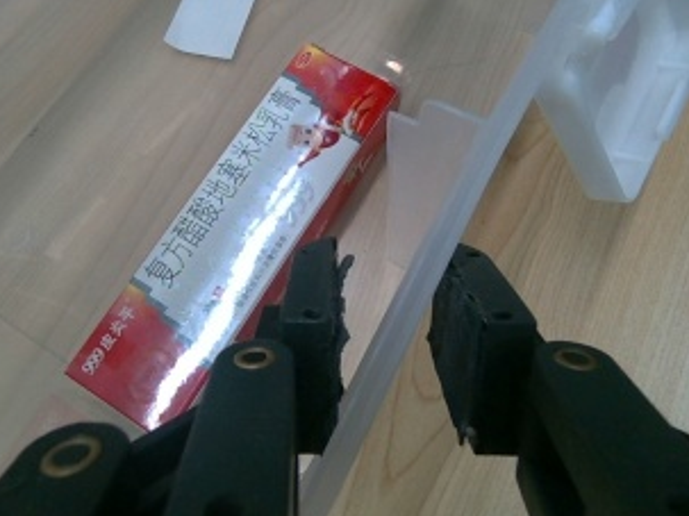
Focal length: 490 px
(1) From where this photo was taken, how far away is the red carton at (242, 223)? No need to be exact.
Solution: Its depth is about 0.16 m.
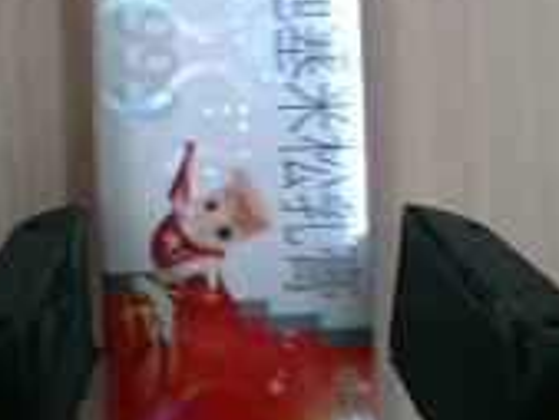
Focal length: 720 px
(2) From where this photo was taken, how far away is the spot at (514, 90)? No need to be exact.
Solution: Its depth is about 0.14 m.
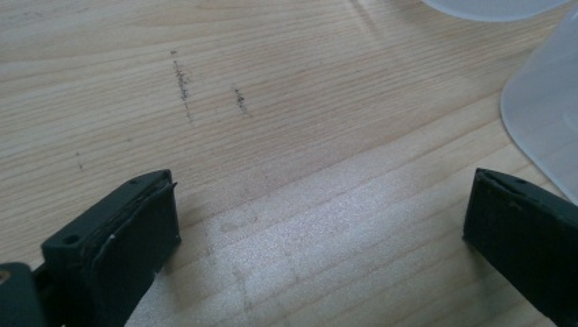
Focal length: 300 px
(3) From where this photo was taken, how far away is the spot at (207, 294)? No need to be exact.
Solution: Its depth is about 0.09 m.
